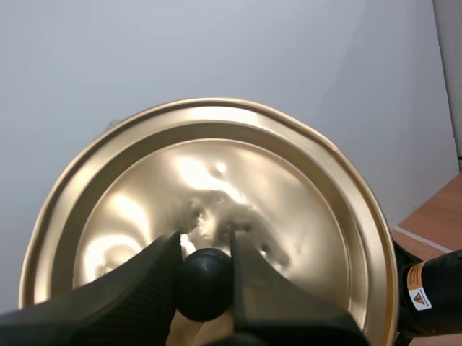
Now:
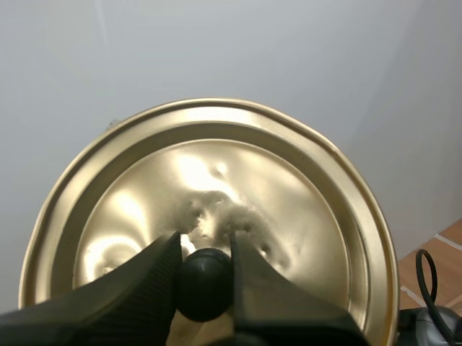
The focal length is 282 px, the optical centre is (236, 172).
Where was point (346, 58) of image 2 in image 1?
[298, 47]
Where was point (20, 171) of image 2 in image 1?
out of view
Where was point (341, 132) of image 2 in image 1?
hidden
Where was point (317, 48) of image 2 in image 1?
[267, 36]
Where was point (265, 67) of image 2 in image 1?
[212, 55]
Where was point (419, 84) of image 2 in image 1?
[369, 75]
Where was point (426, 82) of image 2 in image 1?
[376, 73]
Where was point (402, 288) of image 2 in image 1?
hidden
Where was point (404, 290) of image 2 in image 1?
hidden
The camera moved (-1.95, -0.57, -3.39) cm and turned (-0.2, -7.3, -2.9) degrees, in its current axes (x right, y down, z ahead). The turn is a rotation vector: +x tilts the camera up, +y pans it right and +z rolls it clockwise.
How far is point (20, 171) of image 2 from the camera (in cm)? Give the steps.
Match in image 1: out of view, so can't triangulate
Depth by eye ≈ 37.4 cm
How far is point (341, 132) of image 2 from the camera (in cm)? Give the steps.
Match in image 1: hidden, so can't triangulate
Depth by eye ≈ 52.3 cm
